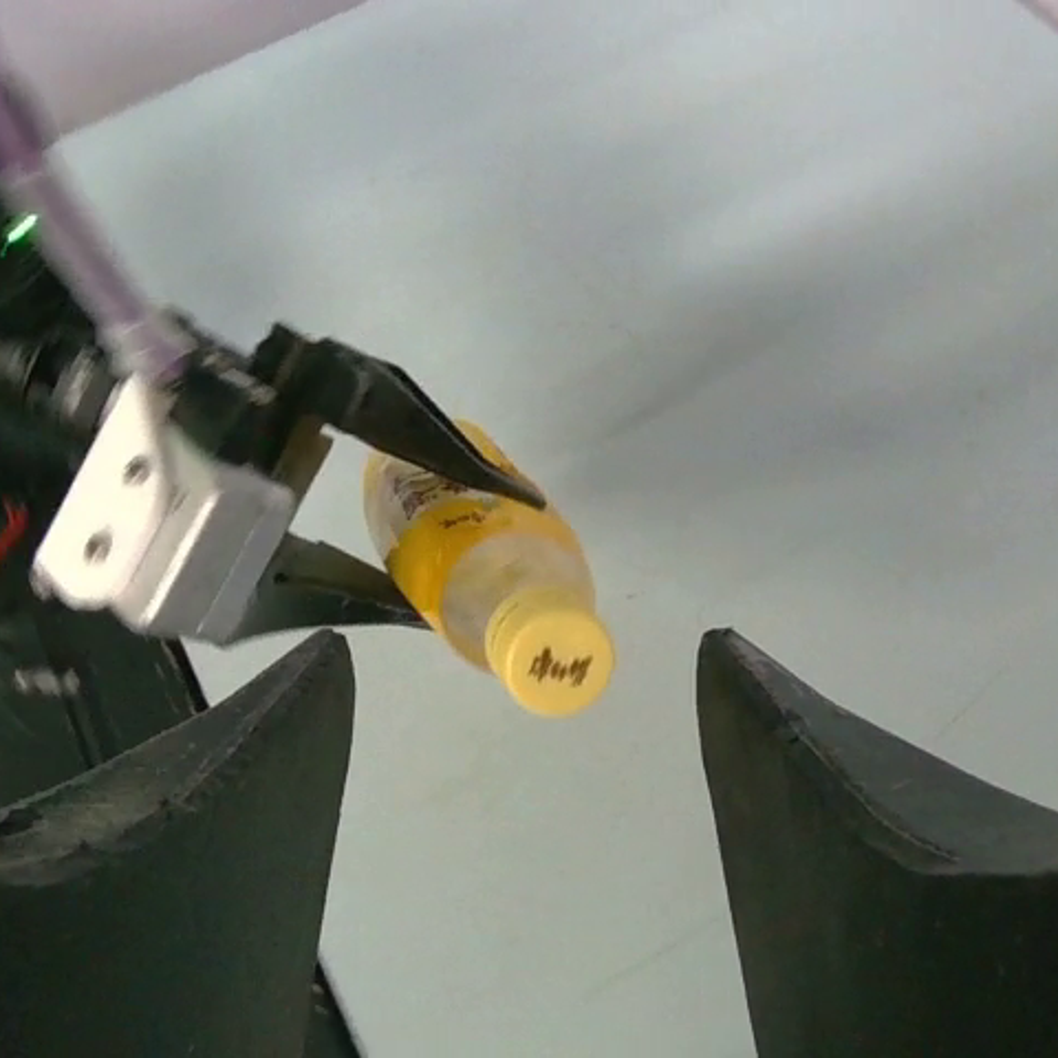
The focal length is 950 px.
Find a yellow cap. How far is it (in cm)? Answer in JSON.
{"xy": [547, 638], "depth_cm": 23.9}
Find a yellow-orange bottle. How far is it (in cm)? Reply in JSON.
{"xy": [481, 556], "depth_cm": 27.5}
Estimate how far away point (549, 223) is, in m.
0.62
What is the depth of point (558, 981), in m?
0.42
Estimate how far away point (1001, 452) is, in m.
0.52
